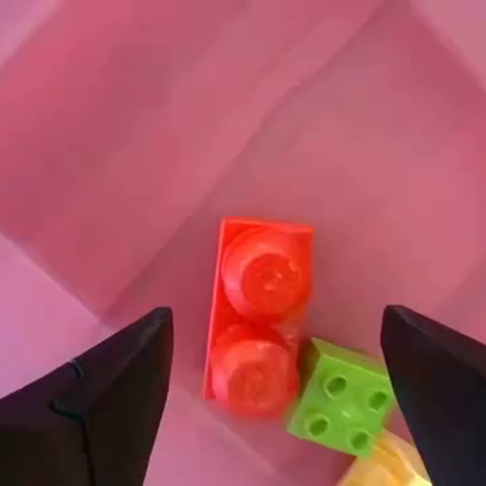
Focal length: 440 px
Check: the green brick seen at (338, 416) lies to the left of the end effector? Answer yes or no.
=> no
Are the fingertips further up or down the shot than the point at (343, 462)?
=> In the shot, the fingertips appear further up.
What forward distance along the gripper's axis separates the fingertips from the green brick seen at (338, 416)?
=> Approx. 3.1 cm.
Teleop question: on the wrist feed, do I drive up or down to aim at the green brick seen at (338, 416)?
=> Down in the wrist-cam view.
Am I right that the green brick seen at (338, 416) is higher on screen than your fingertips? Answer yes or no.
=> No.
